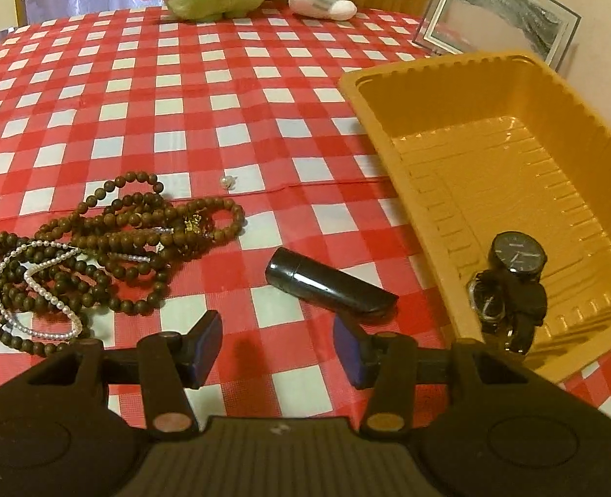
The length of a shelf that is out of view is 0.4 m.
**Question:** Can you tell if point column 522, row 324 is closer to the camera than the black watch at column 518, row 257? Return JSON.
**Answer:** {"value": true}

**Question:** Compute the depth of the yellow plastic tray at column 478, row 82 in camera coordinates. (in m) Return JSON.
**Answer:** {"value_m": 0.293}

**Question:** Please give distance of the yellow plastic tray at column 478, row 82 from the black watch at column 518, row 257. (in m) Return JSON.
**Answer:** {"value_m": 0.187}

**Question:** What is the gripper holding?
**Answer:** Nothing

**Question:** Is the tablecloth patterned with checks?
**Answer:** Yes, it is.

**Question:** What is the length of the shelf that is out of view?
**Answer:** 0.4 m

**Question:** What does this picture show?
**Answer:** A gripper is over a table with a red and white checked cloth, where beaded necklaces, a shiny black object and a yellow tray with watches in it are laid out.

